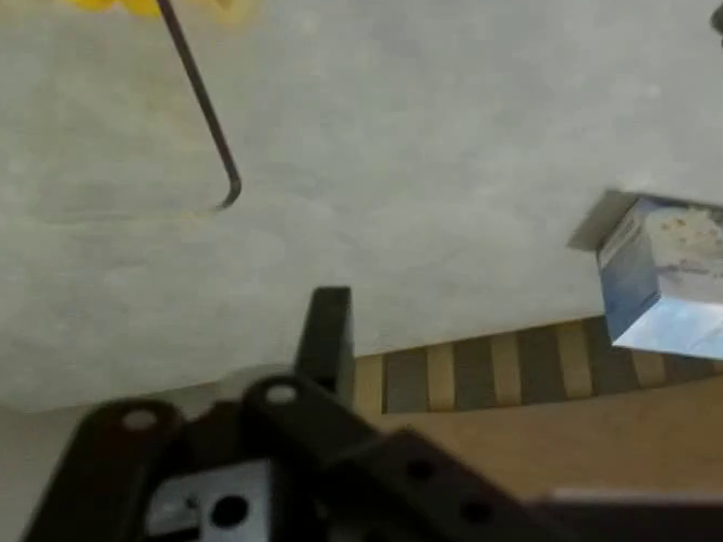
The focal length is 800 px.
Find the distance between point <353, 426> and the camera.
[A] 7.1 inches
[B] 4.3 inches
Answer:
B
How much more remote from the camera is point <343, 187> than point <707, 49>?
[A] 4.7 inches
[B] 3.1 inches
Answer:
A
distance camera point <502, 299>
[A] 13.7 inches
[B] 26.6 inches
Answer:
B
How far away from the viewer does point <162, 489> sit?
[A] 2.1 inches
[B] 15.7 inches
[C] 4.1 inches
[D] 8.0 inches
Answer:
C
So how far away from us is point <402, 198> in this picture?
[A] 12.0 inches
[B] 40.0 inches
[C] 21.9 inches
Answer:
C
